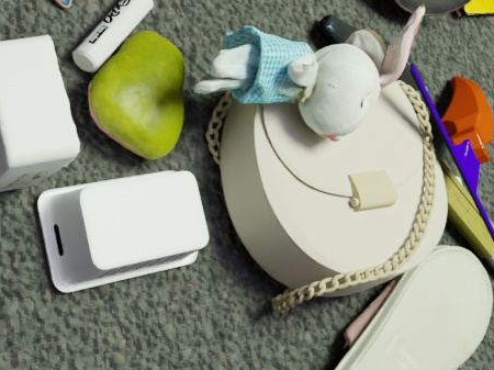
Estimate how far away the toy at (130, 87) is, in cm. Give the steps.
Opposite edges: (145, 30), (146, 159)
True size ≈ 10.9 cm
Size in pixels = √((146 − 145)² + (159 − 30)²) = 129 px
Focal length ≈ 1010 px
Distance = focal length × true size / size in pixels = 1010 × 10.9 / 129 = 85.3 cm
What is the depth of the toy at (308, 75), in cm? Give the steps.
Opposite edges: (193, 88), (407, 64)
True size ≈ 17.9 cm
Size in pixels = √((407 − 193)² + (88 − 64)²) = 215 px
Distance = focal length × true size / size in pixels = 1010 × 17.9 / 215 = 84.1 cm
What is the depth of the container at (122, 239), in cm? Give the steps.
Opposite edges: (43, 244), (204, 210)
True size ≈ 13.0 cm
Size in pixels = √((204 − 43)² + (244 − 210)²) = 165 px
Distance = focal length × true size / size in pixels = 1010 × 13.0 / 165 = 79.6 cm
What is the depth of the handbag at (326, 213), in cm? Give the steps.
Opposite edges: (223, 97), (282, 312)
True size ≈ 20.5 cm
Size in pixels = √((282 − 223)² + (312 − 97)²) = 223 px
Distance = focal length × true size / size in pixels = 1010 × 20.5 / 223 = 92.8 cm
